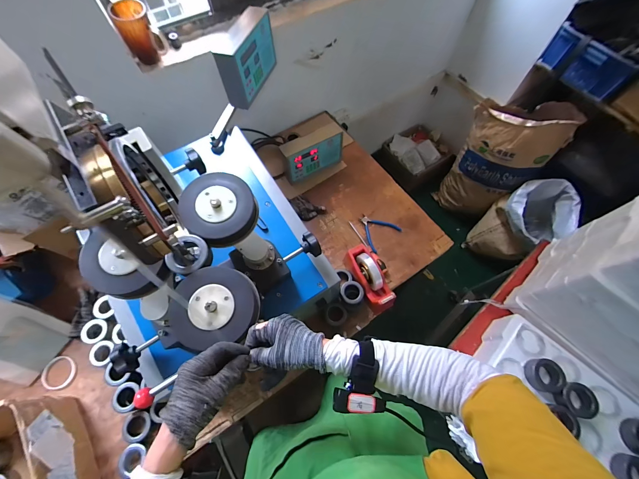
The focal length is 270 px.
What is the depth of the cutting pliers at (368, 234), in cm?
95.5
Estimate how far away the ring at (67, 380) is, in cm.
77.4
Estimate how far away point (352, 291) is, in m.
0.809
